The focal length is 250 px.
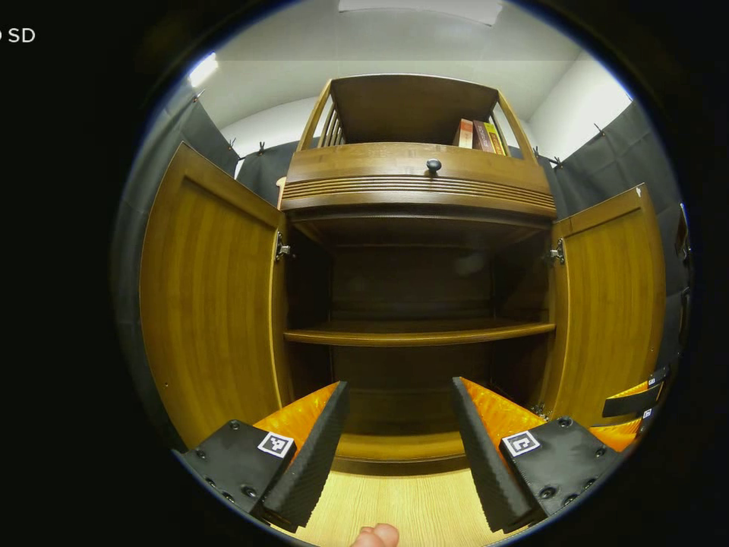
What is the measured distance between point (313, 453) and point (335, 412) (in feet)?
0.139

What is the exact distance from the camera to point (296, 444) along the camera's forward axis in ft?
0.221

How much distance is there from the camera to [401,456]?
1.138 ft

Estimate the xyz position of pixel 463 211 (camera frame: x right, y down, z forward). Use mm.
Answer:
(166, -122, 376)

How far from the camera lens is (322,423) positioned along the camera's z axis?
3.39 inches

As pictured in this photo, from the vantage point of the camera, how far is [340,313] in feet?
2.061

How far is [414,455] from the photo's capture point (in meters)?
0.350

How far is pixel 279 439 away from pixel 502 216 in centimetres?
45.4

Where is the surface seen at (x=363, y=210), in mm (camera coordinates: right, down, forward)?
(-4, -120, 398)

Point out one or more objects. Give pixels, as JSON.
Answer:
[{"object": "brown wooden shoe cabinet", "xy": [418, 186]}]

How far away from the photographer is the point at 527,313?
44.6 cm

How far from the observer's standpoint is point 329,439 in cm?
8.7

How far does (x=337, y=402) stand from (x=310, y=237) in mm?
454

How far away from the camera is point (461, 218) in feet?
1.236

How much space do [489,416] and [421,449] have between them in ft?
1.501
